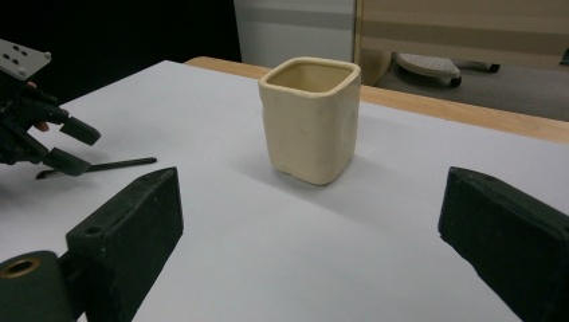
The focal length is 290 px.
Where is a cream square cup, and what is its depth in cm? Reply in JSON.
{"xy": [313, 113], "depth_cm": 24.7}
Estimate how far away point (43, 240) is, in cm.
28.4
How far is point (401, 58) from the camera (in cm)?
180.2
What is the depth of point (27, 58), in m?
0.30
